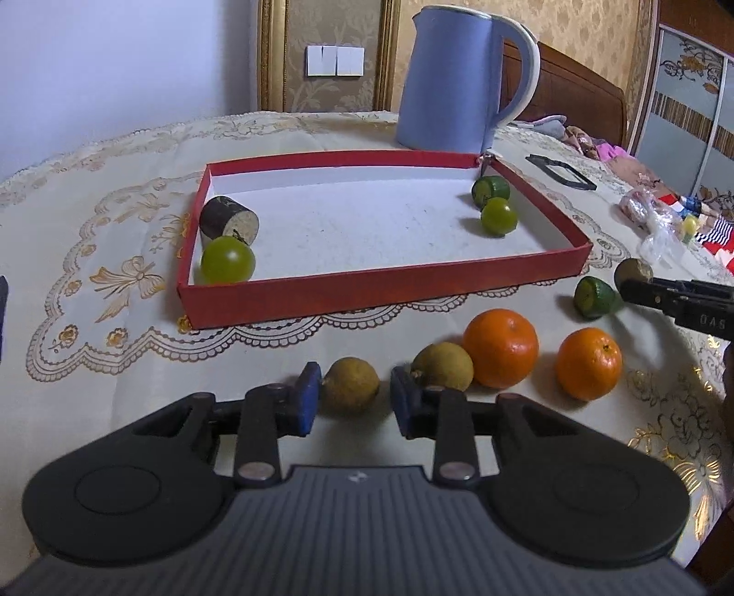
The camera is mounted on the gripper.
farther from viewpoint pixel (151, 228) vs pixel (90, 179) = pixel (90, 179)
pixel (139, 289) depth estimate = 20.5cm
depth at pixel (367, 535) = 4.4cm
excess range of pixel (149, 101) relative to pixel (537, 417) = 60.4cm
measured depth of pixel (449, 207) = 32.4cm
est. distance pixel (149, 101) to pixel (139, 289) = 80.3cm
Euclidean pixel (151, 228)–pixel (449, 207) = 28.2cm
